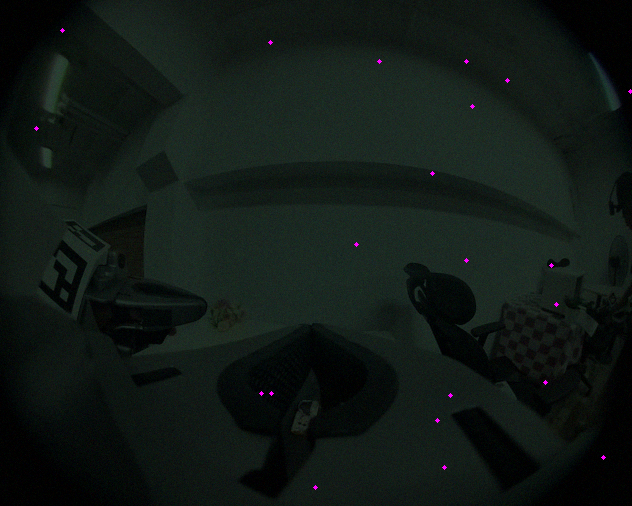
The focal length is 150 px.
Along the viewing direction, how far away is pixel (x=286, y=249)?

776 millimeters.

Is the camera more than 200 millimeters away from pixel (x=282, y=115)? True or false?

True.

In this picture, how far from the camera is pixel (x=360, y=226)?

737 millimeters.

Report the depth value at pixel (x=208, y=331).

463 millimeters.

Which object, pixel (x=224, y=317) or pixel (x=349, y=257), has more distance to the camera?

Pixel (x=349, y=257).

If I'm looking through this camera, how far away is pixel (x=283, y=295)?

781 millimeters.

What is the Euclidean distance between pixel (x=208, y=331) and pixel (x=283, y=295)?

406 millimeters.

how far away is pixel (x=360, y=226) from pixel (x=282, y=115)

717 millimeters.

